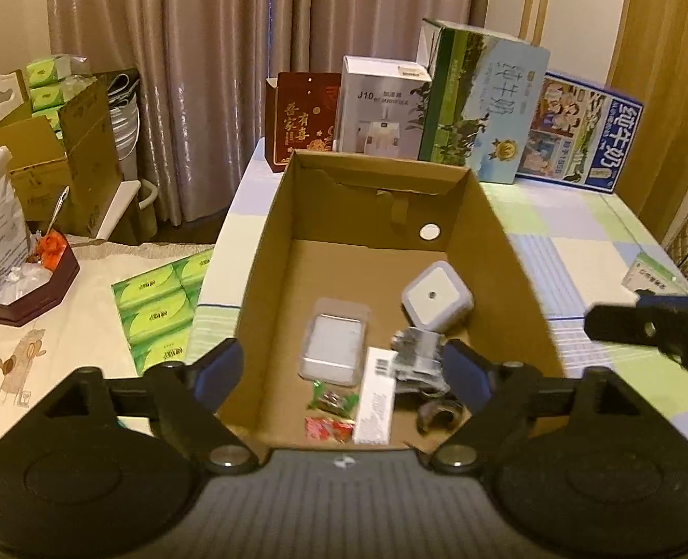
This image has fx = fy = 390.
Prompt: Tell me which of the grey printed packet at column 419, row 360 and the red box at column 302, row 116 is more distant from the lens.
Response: the red box

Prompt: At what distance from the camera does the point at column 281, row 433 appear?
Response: 31.5 centimeters

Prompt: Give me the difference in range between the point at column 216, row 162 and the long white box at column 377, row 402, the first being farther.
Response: 131.1 centimeters

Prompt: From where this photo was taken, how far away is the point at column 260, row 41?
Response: 124.7 centimeters

